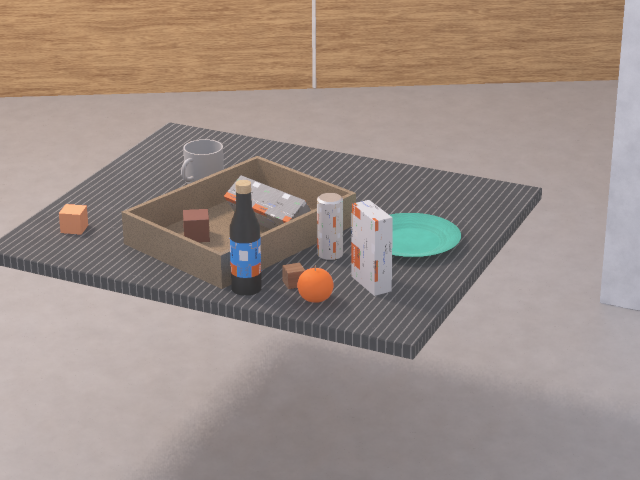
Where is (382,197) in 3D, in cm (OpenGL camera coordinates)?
(14.0, 9.5, -346.4)

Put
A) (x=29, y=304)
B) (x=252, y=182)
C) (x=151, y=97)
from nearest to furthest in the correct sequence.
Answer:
(x=252, y=182), (x=29, y=304), (x=151, y=97)

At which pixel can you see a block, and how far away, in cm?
(292, 274), 306.4 cm

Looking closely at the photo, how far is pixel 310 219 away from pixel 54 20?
8.732ft

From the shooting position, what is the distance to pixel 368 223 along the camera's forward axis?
300.3 cm

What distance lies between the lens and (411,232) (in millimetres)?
3294

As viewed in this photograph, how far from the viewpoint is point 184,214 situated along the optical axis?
10.697 feet

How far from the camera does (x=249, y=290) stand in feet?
10.005

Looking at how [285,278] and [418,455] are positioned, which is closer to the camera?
[285,278]

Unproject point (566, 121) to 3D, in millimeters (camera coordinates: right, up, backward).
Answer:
(872, 419, -5461)

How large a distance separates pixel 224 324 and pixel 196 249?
1.100 meters

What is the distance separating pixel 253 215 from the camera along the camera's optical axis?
299.9 cm

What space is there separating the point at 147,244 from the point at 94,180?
415mm

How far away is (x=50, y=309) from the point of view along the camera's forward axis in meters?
4.255

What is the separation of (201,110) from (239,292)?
2.603m

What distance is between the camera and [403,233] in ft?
10.793

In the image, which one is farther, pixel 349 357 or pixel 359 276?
pixel 349 357

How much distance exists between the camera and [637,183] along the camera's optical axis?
4.067m
